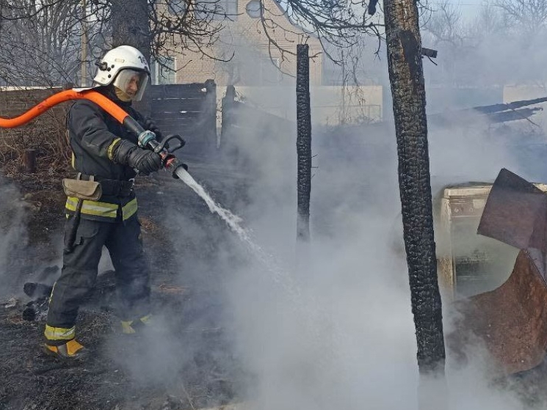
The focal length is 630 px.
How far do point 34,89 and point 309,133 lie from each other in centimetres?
501

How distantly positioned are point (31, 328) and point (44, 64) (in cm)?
1452

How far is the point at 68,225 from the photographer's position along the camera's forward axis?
12.6 ft

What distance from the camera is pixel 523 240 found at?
4.13 metres

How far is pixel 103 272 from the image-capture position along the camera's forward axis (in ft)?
17.6

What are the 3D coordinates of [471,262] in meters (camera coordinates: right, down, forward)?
(1.48, 0.43, 4.78)

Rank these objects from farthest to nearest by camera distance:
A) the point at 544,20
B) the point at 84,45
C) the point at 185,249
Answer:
the point at 544,20 → the point at 84,45 → the point at 185,249

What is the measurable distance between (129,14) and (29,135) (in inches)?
84.4

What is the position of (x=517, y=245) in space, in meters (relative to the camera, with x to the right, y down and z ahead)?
(1.56, 0.26, 4.10)

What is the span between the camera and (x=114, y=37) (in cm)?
756

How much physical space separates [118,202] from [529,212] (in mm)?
2727

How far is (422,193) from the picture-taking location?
2828mm

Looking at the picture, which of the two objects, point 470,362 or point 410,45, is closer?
point 410,45

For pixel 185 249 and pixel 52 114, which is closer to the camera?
pixel 185 249

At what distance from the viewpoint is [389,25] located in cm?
276

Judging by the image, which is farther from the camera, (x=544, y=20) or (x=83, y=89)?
(x=544, y=20)

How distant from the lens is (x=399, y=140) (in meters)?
2.84

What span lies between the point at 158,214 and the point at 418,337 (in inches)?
183

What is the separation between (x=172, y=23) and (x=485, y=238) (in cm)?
445

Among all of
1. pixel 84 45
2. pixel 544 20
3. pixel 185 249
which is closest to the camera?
pixel 185 249

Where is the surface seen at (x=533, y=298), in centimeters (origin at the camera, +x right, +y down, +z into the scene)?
(151, 55, 373)

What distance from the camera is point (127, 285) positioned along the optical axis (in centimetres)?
417

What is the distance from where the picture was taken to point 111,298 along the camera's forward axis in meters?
4.82
